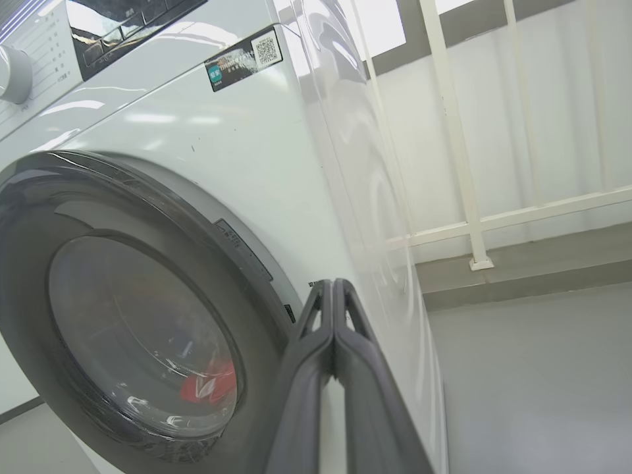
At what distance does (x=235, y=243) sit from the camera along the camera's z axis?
271 mm

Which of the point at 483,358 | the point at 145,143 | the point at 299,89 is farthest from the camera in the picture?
the point at 483,358

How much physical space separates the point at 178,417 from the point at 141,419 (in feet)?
0.18

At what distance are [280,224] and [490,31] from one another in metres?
0.98

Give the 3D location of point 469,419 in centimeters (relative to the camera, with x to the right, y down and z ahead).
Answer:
(31.6, 37.6, 64.6)

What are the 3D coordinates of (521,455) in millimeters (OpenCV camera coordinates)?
(362, 387, 544)

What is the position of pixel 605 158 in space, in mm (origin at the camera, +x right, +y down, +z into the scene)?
(843, -227, 886)

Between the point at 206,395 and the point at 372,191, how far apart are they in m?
0.38

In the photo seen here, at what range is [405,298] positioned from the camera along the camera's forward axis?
466mm

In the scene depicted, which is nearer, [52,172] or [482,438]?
[52,172]

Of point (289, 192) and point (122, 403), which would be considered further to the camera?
point (122, 403)

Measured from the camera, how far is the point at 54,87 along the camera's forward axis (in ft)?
1.02

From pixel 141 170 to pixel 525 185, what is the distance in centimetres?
108.8

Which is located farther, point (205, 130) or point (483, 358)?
point (483, 358)

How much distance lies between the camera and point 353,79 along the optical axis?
0.40 m

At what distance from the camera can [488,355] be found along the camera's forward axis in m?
0.79

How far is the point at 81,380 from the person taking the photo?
18.19 inches

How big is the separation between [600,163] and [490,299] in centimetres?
51.5

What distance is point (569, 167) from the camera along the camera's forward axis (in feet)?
3.08

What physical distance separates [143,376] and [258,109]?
0.47 meters

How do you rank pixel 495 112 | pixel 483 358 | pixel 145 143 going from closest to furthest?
pixel 145 143, pixel 483 358, pixel 495 112

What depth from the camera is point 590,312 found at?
2.623 ft

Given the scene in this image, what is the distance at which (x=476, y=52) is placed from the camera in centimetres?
90.7
